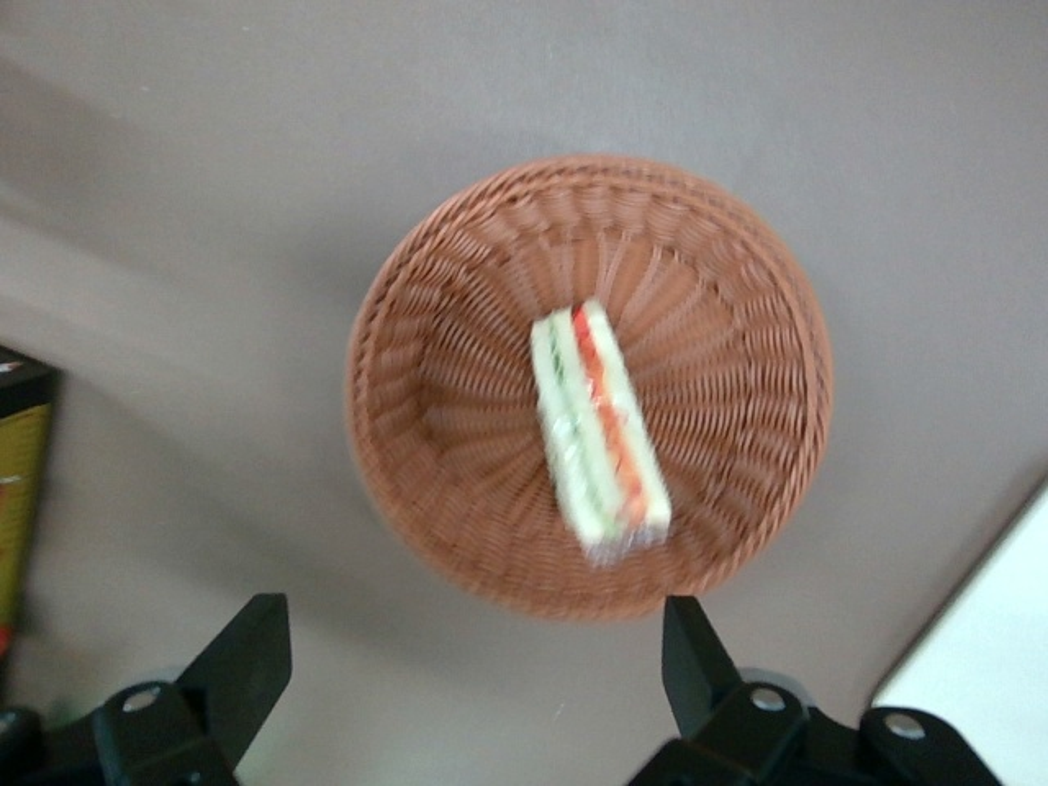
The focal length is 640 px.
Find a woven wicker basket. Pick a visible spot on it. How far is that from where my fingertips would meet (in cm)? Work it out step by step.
Where the fingertips would meet: at (481, 605), depth ≈ 16.3 cm
Woven wicker basket: at (713, 361), depth ≈ 41.2 cm
Ahead = object depth - fingertip depth = 41.2 - 16.3 = 24.9 cm
Right of the fingertips ≈ 13.2 cm
Down from the fingertips ≈ -7.9 cm
Total distance = √(ahead² + right² + down²) = √(24.9² + 13.2² + (-7.9)²) = 29.3 cm
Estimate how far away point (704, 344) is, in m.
0.409
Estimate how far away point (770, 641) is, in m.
0.484
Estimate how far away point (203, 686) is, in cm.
11.1
